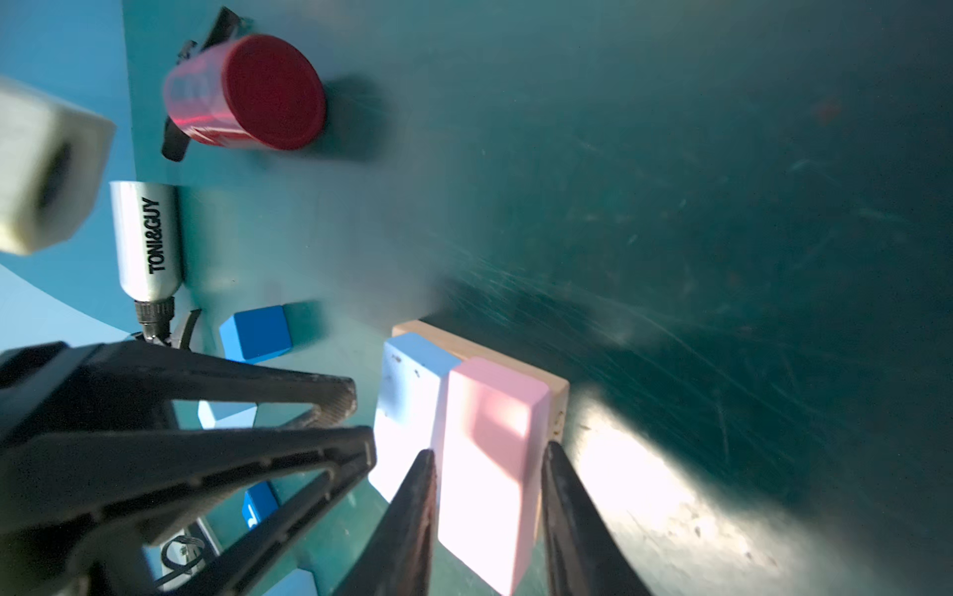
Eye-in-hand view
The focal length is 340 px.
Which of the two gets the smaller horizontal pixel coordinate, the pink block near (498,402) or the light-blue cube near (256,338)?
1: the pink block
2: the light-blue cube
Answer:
2
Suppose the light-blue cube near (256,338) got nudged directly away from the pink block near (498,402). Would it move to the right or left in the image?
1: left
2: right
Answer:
1
